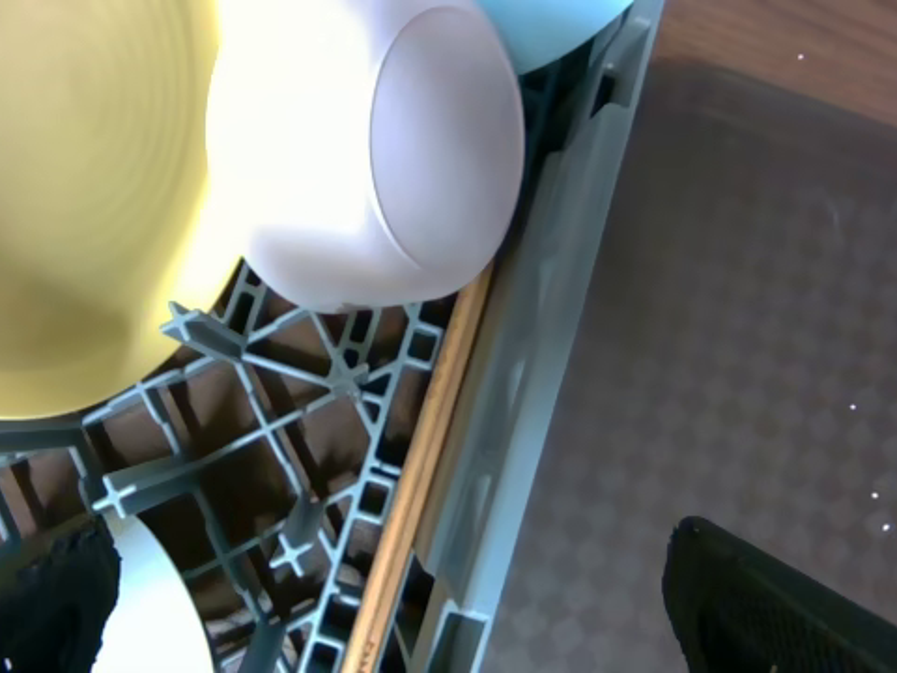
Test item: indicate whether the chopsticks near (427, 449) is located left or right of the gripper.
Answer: right
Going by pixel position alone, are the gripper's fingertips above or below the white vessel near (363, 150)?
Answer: below
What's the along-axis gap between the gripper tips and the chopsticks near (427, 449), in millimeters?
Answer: 131mm
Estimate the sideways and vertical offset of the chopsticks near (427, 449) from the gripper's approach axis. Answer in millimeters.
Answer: 18mm to the right, then 77mm down
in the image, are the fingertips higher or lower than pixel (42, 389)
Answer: lower
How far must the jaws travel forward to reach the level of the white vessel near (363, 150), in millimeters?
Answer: 97mm
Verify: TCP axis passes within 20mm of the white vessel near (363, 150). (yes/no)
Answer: no
